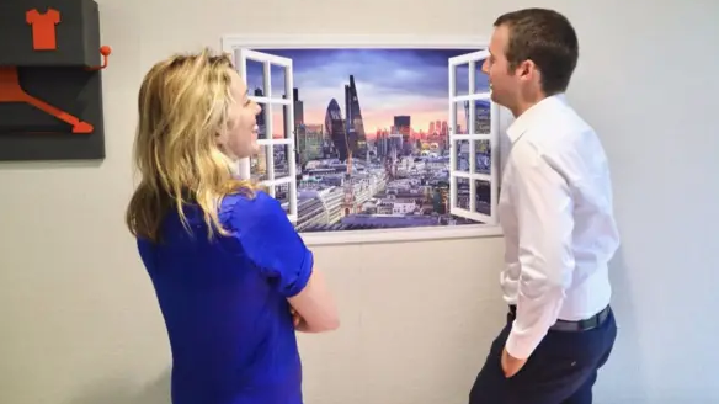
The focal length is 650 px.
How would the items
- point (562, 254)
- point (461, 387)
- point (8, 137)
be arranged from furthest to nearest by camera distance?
point (461, 387)
point (8, 137)
point (562, 254)

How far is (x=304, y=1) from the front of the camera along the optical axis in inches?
79.6

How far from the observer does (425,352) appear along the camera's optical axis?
2204mm

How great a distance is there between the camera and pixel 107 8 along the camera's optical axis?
1.93 m

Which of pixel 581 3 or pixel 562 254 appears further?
pixel 581 3

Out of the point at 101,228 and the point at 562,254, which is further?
the point at 101,228

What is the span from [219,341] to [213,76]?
523 mm

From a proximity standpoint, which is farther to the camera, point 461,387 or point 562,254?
point 461,387

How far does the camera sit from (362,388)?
2177 mm

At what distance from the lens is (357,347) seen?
2.16 m

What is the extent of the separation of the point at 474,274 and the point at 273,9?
3.53 feet

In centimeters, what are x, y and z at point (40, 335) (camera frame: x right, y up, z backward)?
(-98, -41, -199)

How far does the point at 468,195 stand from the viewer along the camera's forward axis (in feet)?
7.14

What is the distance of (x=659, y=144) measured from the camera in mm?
2274

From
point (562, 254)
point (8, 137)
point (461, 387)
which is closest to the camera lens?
point (562, 254)

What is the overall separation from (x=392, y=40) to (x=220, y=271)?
1103 mm

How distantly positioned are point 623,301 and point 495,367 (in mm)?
812

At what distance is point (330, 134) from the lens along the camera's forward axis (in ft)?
6.76

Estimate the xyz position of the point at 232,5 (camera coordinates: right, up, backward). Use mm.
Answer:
(-388, 597, -1984)

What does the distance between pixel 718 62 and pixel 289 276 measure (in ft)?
6.01

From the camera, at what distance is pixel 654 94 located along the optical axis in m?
2.25

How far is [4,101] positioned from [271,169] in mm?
791

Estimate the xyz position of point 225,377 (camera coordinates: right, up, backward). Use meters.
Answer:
(-0.27, -0.36, -1.32)
